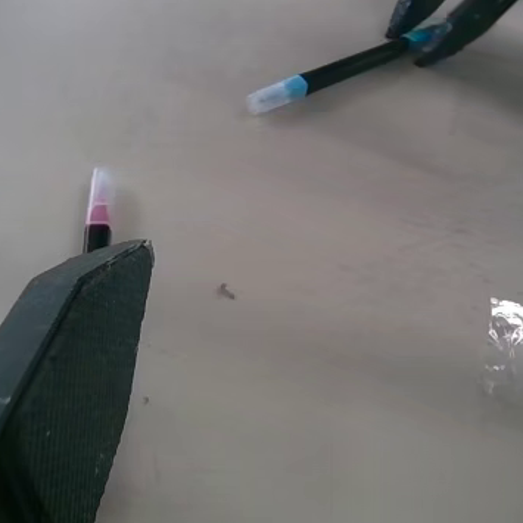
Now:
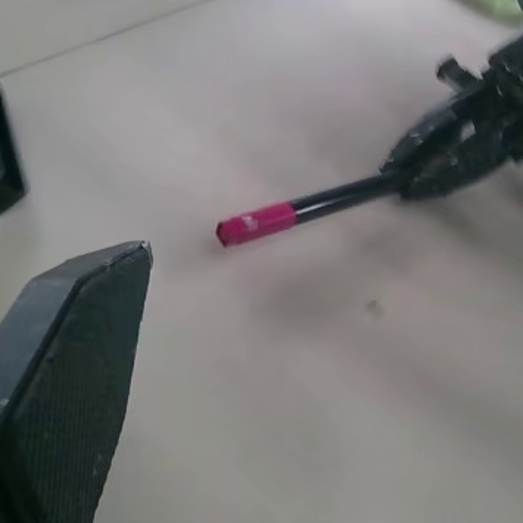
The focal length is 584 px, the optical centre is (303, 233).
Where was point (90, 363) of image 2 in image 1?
on the gripper
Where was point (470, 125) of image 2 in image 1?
moved
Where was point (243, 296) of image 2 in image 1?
hidden
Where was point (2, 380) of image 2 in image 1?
on the gripper
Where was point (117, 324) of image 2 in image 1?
on the gripper
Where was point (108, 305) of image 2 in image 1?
on the gripper
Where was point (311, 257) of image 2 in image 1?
hidden
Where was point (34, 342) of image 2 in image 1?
on the gripper
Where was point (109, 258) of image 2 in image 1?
on the gripper
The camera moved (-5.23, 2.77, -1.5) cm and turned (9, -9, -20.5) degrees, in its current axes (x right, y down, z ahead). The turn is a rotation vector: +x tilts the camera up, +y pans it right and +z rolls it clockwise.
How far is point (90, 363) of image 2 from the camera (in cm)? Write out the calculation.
Same point in image 1: it moves with the camera, so can't triangulate
Estimated depth ≈ 7.3 cm
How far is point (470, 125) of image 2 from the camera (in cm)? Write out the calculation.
Same point in image 1: it moved, so can't triangulate
Estimated depth ≈ 29.8 cm
